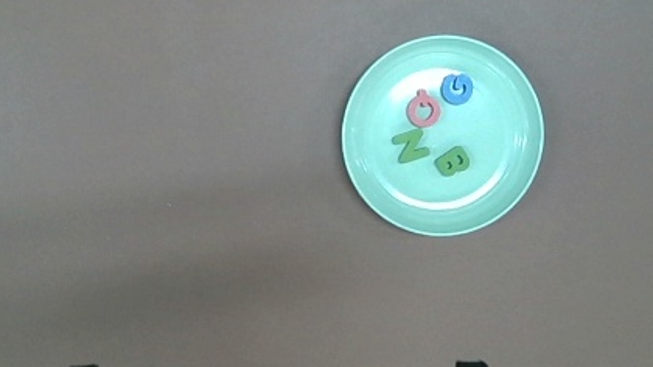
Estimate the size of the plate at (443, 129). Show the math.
Actual size ≈ 19.6 cm
Opposite edges: (342, 136), (543, 136)
Size in the image = 543 - 342 = 201 px
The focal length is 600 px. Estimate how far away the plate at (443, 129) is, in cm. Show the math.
Depth = focal length * actual size / size in the image = 600 * 19.6 / 201 = 58.5 cm
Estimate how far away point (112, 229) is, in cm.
63.0
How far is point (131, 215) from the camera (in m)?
0.63
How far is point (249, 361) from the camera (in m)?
0.64
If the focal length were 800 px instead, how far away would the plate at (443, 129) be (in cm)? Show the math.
Depth = focal length * actual size / size in the image = 800 * 19.6 / 201 = 78.0 cm
